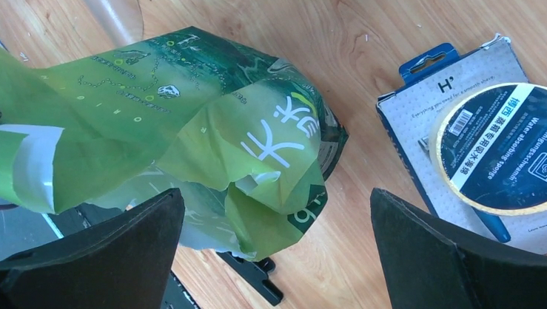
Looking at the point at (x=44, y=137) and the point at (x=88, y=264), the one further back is the point at (x=44, y=137).
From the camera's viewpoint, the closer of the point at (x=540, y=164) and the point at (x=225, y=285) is the point at (x=540, y=164).
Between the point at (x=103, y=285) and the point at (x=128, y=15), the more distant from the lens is the point at (x=128, y=15).
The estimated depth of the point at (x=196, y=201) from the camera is 16.2 cm.
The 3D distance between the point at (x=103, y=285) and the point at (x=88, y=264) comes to 1.0 cm.
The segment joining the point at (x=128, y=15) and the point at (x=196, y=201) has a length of 32.7 cm.
